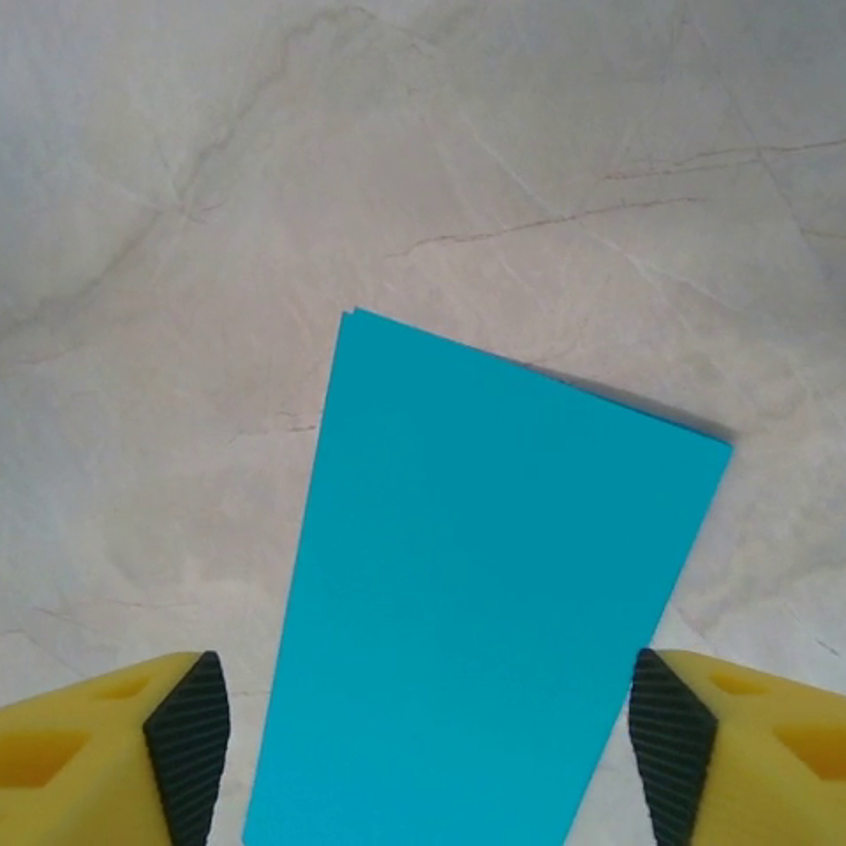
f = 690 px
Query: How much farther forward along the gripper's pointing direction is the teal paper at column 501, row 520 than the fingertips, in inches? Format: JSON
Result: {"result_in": 3.1}
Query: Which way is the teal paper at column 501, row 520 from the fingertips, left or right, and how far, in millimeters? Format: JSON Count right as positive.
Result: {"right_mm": 19}
